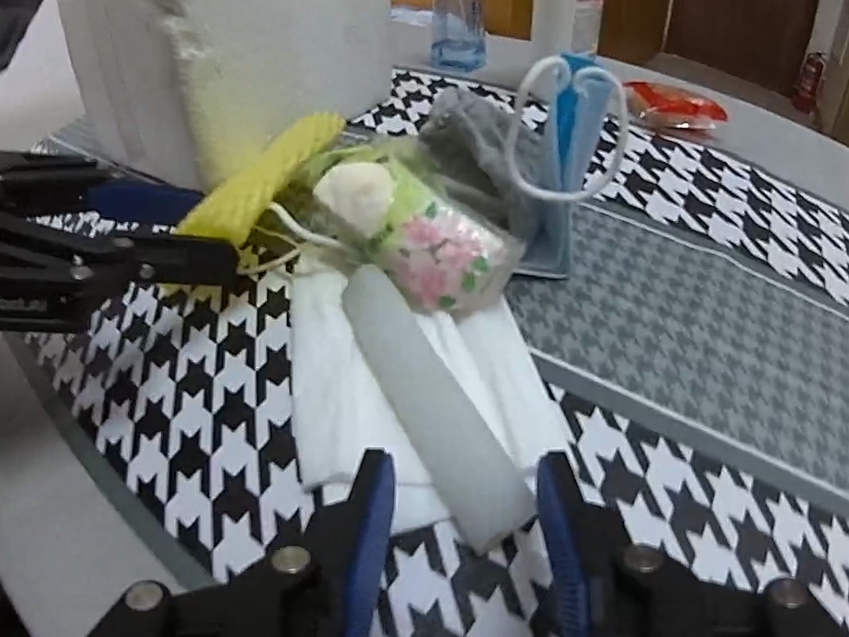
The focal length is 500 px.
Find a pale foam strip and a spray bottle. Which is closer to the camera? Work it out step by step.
Pale foam strip: pixel (429, 384), depth ≈ 14.9 cm
Spray bottle: pixel (458, 12), depth ≈ 35.9 cm
Comparison: 14.9 < 35.9
Closer to the camera: pale foam strip
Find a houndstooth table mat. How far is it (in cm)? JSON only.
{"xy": [750, 350], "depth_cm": 18.3}
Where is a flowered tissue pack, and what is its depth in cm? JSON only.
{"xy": [438, 252], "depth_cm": 16.4}
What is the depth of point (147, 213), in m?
0.191
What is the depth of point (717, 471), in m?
0.147
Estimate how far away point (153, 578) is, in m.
0.118
